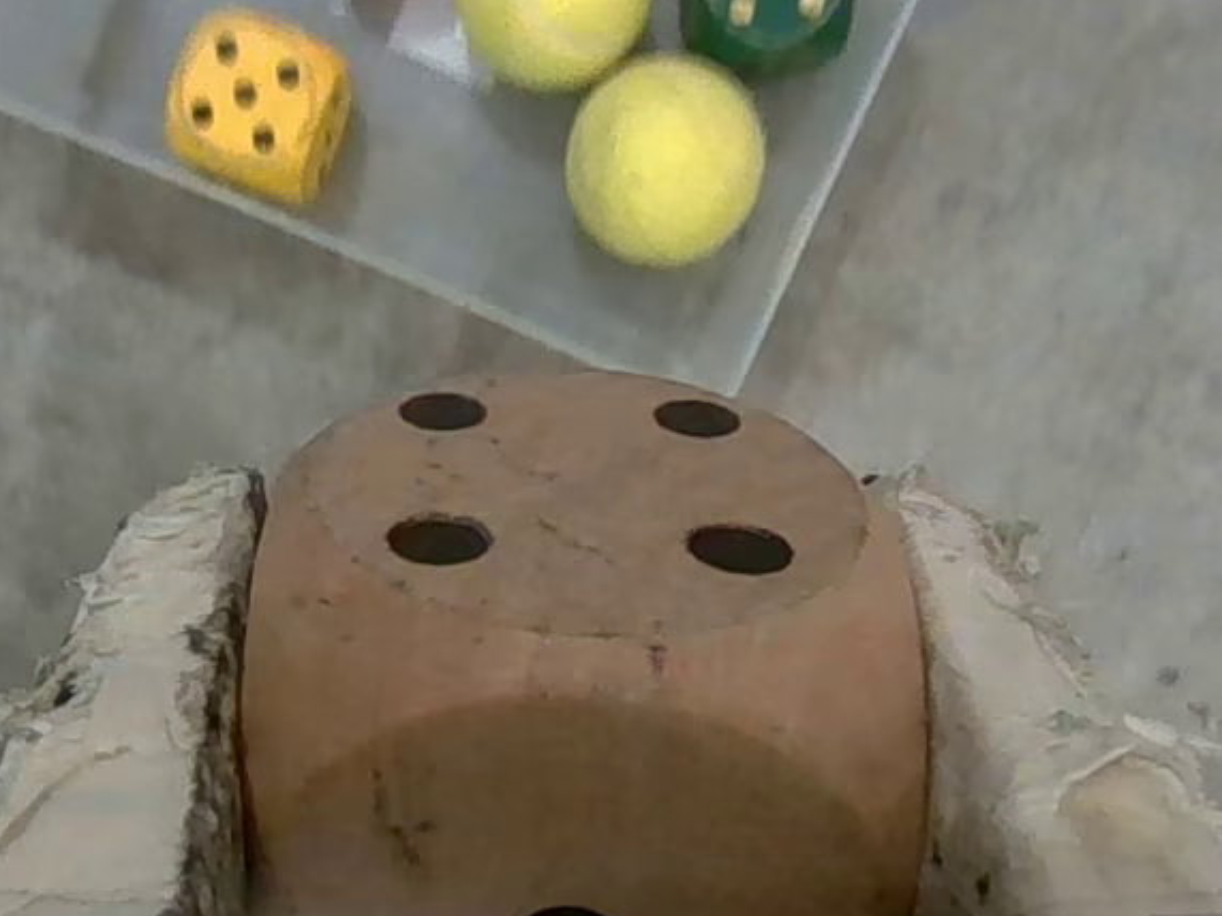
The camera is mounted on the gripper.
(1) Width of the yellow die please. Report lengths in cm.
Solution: ~5.7cm
